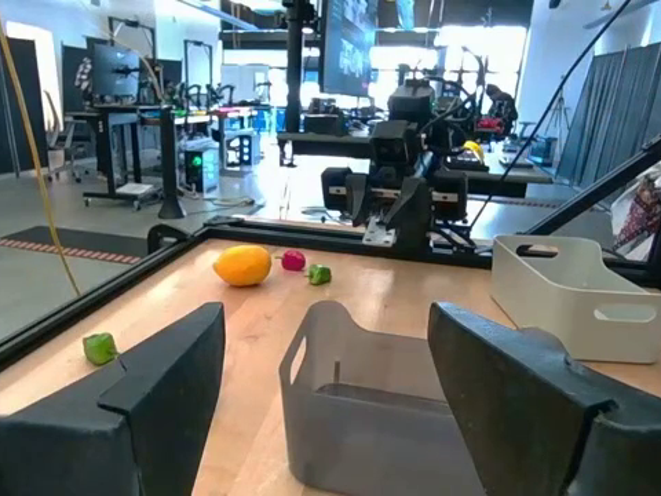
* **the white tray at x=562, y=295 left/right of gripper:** right
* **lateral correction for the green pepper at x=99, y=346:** 19.3cm left
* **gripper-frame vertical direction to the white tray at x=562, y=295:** down
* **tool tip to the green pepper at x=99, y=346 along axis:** 27.4cm
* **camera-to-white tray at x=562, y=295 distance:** 44.1cm
